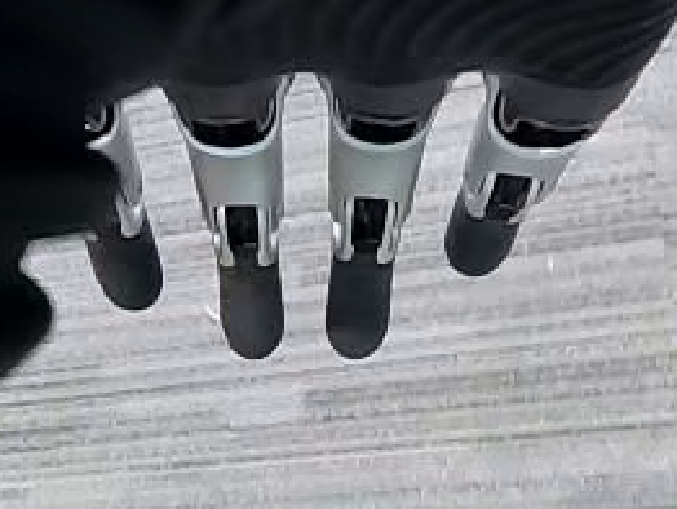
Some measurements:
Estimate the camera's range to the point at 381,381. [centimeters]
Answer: roughly 56.3 cm
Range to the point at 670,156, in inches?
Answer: roughly 22.5 in
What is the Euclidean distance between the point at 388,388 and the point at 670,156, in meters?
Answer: roughly 0.255 m
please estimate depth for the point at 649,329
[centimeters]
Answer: roughly 52.8 cm
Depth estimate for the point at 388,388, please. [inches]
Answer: roughly 22.0 in
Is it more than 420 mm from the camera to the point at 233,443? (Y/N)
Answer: Y
